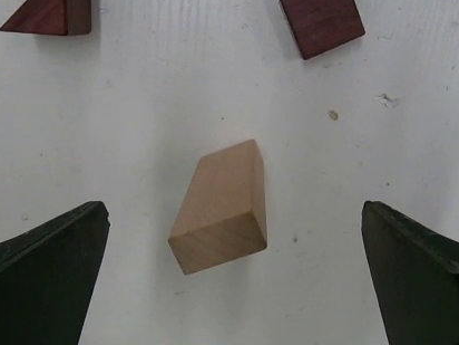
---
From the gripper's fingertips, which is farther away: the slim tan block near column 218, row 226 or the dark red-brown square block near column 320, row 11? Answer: dark red-brown square block
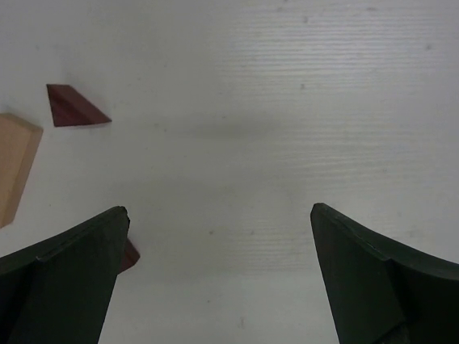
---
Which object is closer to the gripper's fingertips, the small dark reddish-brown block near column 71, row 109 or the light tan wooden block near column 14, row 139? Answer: small dark reddish-brown block
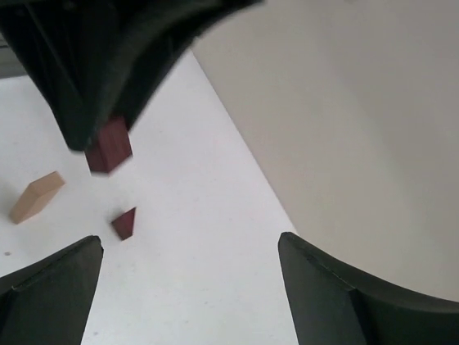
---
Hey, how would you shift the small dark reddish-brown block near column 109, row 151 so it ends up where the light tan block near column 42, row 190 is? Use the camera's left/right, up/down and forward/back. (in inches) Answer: left 3.5, down 0.8, forward 3.8
